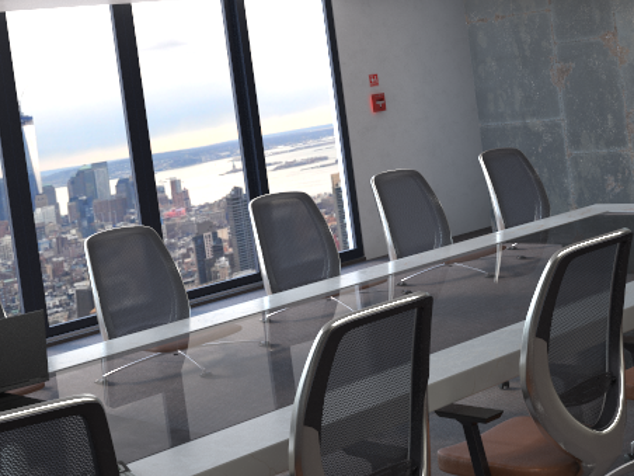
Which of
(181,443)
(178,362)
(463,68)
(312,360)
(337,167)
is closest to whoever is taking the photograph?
(312,360)

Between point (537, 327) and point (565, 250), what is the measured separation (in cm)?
25

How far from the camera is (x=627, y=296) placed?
4.89m

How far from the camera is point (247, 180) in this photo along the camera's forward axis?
10901 millimetres

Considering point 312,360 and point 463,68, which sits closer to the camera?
point 312,360

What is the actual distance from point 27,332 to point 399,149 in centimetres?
774

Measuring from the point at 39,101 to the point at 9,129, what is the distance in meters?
0.35

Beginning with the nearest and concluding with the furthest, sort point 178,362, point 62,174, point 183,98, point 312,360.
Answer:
point 312,360, point 178,362, point 62,174, point 183,98

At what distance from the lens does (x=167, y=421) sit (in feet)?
13.0

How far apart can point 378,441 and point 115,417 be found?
40.8 inches

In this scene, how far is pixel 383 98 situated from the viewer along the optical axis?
1185 cm

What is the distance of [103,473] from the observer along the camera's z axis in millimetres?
2744

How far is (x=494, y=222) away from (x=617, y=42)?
85.7 inches

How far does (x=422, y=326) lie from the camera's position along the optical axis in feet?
11.1

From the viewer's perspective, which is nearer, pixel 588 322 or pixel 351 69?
pixel 588 322

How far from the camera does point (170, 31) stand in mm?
10346

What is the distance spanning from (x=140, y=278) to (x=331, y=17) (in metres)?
6.12

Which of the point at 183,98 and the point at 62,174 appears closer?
the point at 62,174

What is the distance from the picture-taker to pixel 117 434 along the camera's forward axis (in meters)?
3.88

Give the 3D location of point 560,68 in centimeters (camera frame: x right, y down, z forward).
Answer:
(212, -147, 1074)

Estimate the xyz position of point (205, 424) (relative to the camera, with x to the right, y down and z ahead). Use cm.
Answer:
(-34, 56, 386)

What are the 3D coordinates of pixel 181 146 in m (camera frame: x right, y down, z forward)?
(-1.14, -0.77, 10.44)

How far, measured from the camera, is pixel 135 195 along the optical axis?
33.3 feet
